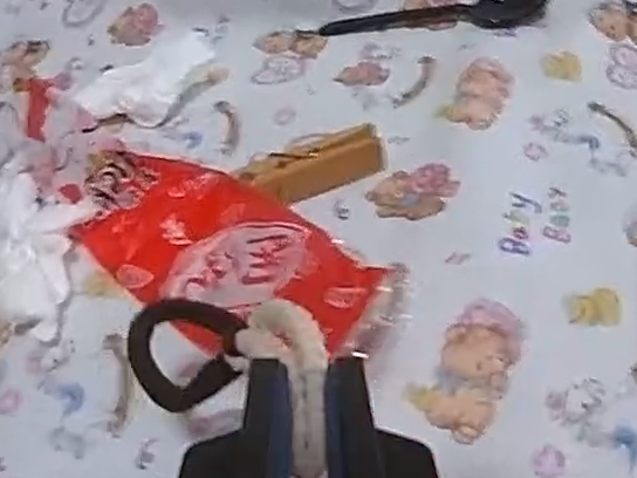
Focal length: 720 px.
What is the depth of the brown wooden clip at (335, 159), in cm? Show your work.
Real size ≈ 5.0 cm
Edges: (256, 187), (382, 143)
Apparent size = √((382 - 256)² + (187 - 143)²) = 133 px
Distance from the camera = focal length × real size / apparent size = 720 × 5.0 / 133 = 27.1 cm
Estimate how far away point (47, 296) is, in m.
0.236
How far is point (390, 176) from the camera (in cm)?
26.8
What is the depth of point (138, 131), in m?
0.317
